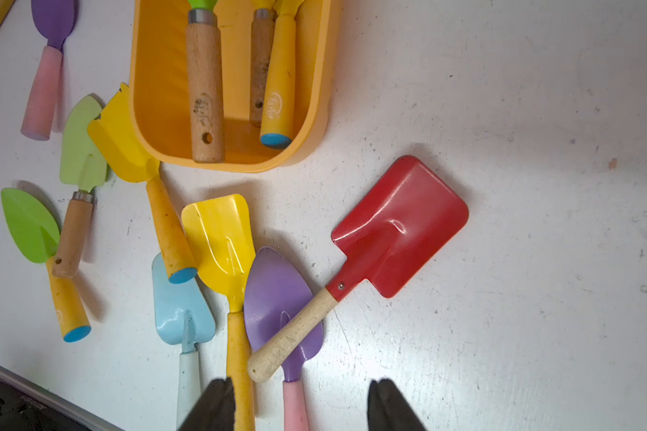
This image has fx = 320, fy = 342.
If I nudge the handle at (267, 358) closer to the red shovel, which way does it travel in the photo, left or right? right
If someone behind the camera can't find the handle, should I say check to the left or right of the red shovel? left
Zoomed in at the bottom of this image and scrolling up, which of the red shovel or the handle comes into view first? the handle
